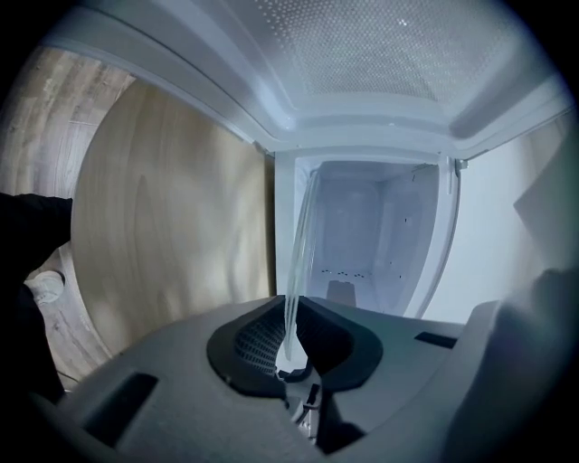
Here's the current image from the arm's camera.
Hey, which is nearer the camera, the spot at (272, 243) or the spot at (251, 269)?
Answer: The spot at (251, 269)
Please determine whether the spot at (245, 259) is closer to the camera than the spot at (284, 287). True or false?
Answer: True
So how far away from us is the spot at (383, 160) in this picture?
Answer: 0.134 meters
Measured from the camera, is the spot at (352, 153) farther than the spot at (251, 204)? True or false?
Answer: False
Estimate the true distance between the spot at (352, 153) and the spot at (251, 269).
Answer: 0.191 meters
